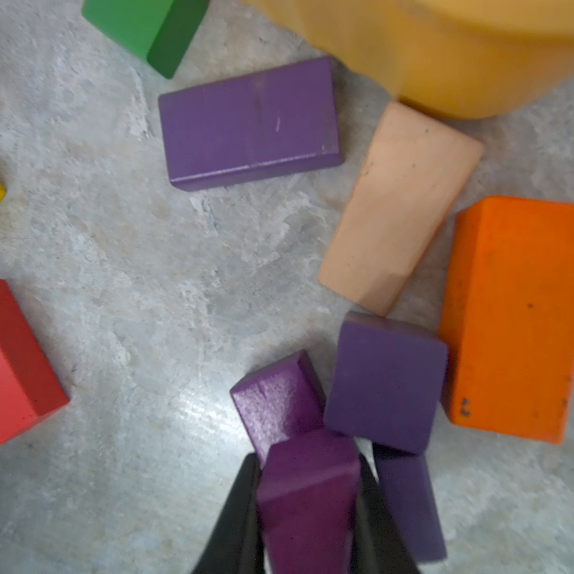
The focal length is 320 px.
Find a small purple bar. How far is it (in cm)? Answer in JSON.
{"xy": [248, 128], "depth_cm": 10.1}
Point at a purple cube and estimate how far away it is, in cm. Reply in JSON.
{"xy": [279, 397], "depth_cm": 10.1}
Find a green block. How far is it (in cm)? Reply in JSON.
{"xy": [152, 27], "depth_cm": 10.1}
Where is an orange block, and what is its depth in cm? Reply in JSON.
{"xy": [522, 268], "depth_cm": 8.1}
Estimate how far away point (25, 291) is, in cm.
12.8
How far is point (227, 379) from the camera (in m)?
0.119
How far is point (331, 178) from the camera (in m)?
0.109
